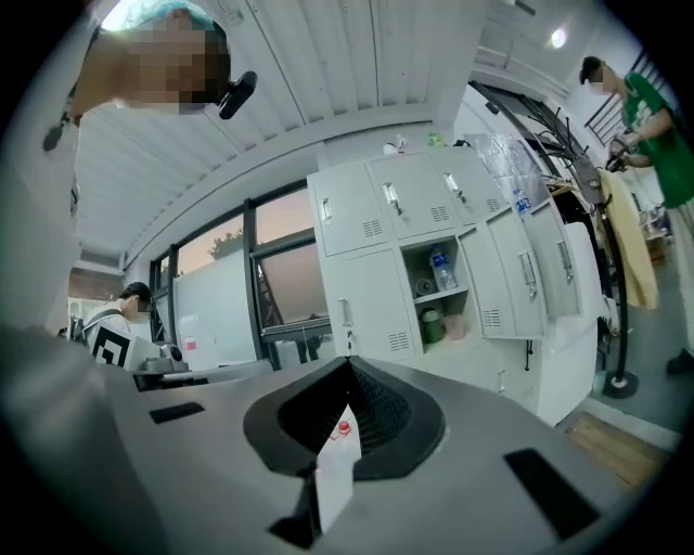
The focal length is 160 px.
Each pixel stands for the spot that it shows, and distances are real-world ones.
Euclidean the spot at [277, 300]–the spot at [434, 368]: 1.38 m
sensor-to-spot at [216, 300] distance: 1.58 m
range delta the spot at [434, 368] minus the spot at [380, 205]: -0.12 m
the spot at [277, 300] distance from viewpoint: 1.48 m
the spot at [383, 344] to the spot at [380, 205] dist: 0.55 m
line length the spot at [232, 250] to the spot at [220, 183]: 0.76 m
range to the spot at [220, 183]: 1.36 m
